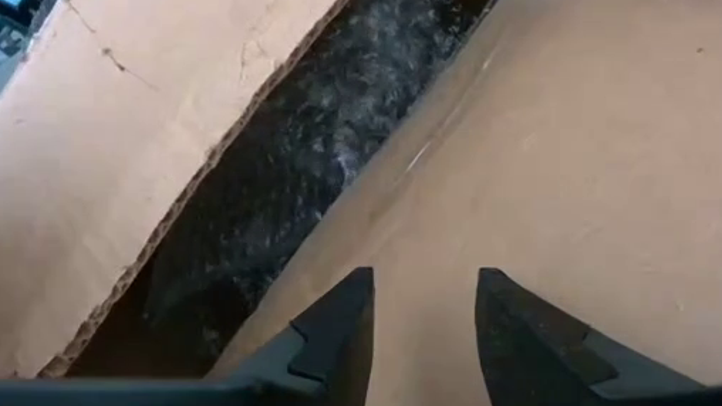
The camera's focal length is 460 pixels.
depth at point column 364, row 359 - 8 cm
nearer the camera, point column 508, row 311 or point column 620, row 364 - Point column 620, row 364
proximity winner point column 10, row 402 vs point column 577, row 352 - Point column 10, row 402
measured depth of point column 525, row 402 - 8 cm
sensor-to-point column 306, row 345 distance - 7 cm
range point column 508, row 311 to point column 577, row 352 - 2 cm
